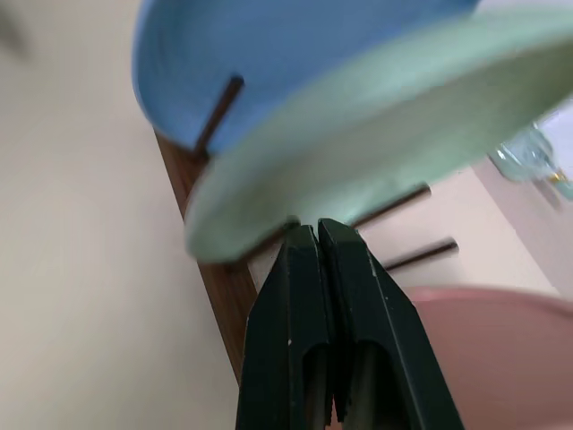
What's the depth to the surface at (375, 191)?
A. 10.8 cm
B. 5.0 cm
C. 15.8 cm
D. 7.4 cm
C
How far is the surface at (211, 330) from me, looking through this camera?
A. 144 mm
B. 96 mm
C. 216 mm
C
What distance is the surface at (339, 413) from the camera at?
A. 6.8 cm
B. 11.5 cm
A
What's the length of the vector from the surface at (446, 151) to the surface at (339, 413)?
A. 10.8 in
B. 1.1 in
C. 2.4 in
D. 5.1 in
D
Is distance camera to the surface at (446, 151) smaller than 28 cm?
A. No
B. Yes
B
